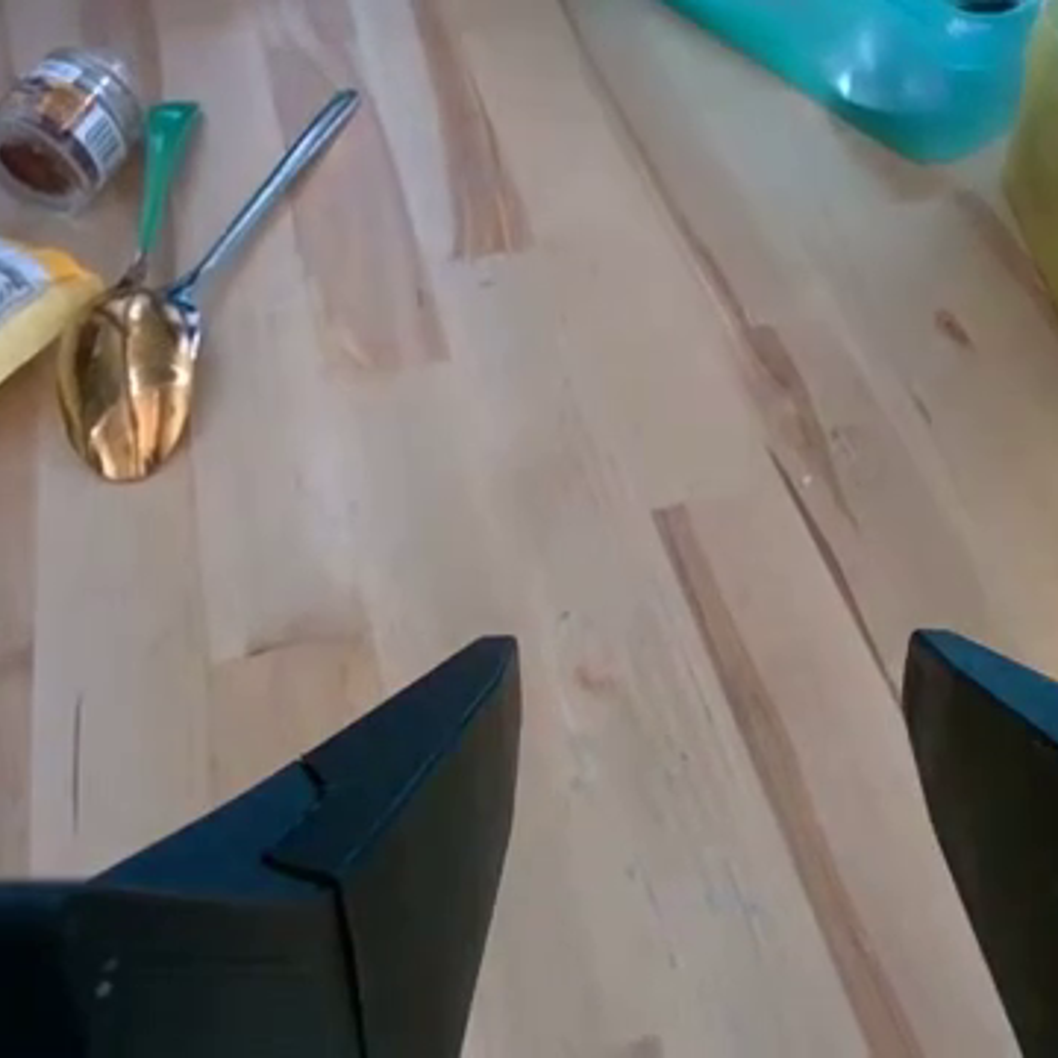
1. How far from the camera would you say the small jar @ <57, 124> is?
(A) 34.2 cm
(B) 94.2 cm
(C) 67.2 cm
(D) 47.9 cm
(A)
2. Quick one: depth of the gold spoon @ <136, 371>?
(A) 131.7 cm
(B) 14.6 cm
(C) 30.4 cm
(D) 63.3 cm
(C)
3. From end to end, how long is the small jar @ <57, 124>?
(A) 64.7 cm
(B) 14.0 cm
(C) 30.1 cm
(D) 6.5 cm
(D)
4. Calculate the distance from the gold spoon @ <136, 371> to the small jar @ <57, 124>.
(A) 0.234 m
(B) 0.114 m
(B)
